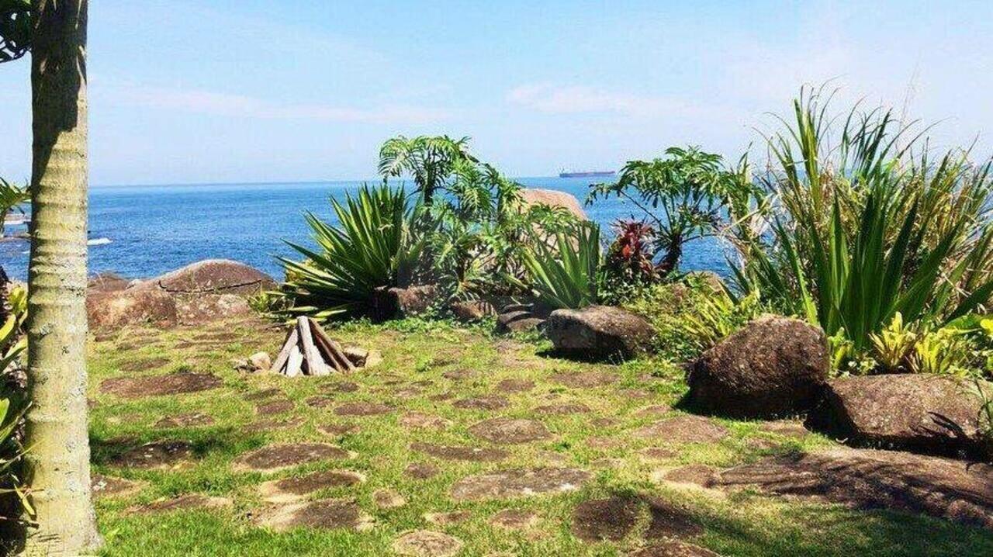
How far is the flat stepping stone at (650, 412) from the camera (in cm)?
595.7
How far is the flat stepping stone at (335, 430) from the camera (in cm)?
552.0
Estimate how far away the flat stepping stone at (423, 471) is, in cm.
458.2
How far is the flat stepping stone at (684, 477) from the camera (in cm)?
444.1
